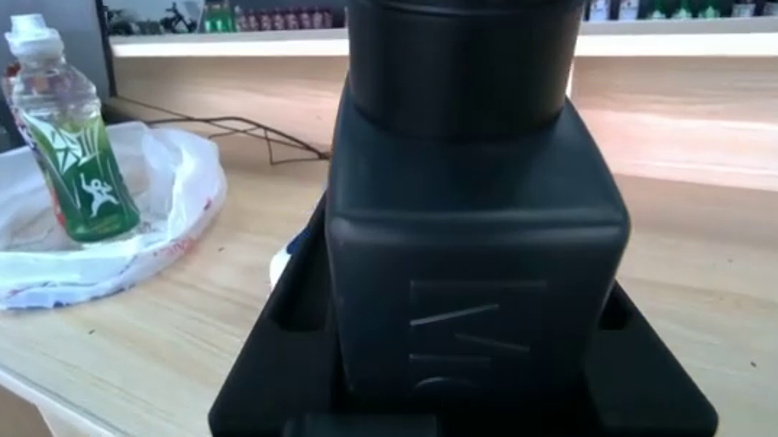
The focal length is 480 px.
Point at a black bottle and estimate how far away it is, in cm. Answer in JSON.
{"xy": [478, 214], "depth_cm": 5.6}
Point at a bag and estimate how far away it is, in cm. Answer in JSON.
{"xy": [15, 265], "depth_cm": 42.4}
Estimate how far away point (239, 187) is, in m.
0.650
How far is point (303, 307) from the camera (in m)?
0.086
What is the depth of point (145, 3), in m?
3.395
